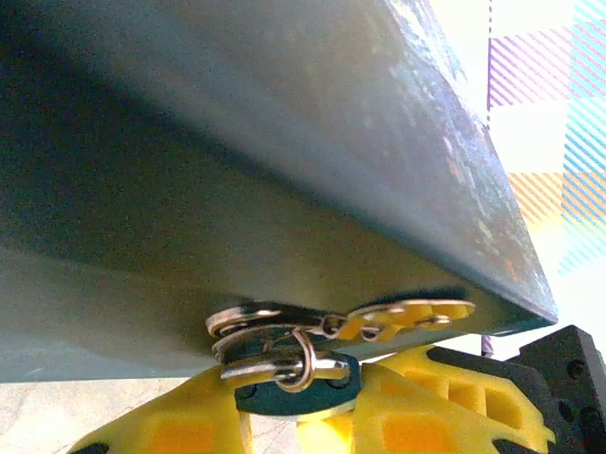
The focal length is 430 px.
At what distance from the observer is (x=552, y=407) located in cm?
13.5

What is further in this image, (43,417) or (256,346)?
(43,417)

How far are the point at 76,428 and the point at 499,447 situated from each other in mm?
128

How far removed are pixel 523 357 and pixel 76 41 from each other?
0.175 metres

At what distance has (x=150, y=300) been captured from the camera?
65 millimetres

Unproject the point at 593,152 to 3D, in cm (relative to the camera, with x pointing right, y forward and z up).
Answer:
(35.5, 53.2, 9.1)

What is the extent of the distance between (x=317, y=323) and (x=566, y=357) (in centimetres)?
11.5

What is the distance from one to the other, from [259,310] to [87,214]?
0.038 m

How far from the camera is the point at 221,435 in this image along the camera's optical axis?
0.066 meters

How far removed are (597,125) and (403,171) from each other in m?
0.590

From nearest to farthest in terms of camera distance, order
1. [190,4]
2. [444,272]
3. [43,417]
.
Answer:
[190,4] → [444,272] → [43,417]

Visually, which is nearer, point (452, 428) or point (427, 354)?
point (452, 428)

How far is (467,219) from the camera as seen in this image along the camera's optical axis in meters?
0.074

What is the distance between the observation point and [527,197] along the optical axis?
58.3 centimetres

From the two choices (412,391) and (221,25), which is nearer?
(221,25)

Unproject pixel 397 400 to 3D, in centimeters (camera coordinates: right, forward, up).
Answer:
(1.7, 7.6, -3.0)

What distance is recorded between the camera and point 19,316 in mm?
65

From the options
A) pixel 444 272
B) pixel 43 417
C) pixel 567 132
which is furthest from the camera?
pixel 567 132

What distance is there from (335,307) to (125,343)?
1.69 inches

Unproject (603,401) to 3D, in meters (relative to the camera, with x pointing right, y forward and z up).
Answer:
(0.095, 0.137, -0.055)

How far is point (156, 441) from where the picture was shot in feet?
0.220

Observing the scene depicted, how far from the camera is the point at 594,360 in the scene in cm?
14.6

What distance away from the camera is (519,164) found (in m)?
0.581
